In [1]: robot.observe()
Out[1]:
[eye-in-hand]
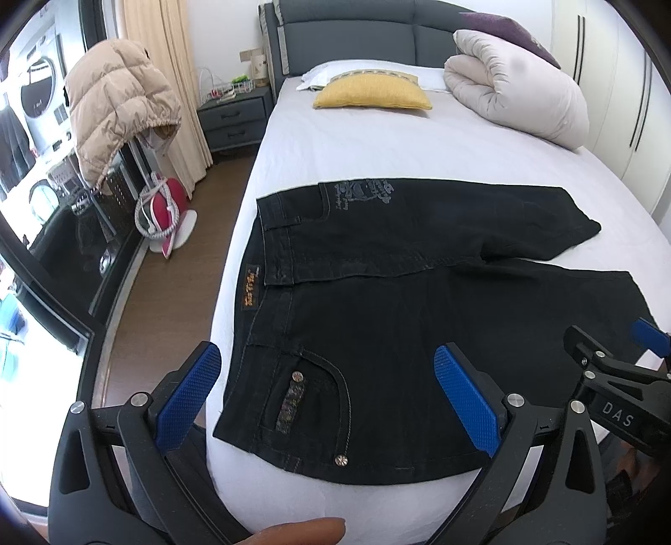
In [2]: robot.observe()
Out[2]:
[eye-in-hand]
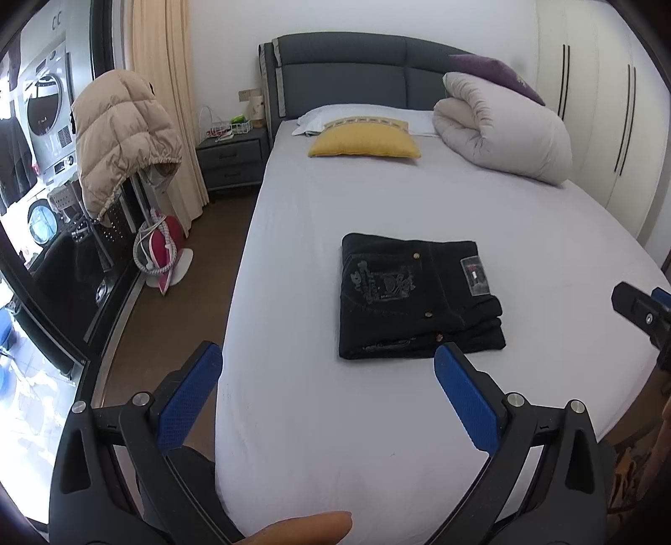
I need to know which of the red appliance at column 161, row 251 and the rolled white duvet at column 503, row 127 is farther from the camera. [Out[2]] the red appliance
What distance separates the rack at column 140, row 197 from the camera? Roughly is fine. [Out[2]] 42 inches
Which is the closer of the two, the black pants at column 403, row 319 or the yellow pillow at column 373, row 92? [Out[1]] the black pants
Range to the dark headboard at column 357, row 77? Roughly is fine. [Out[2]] 58 inches
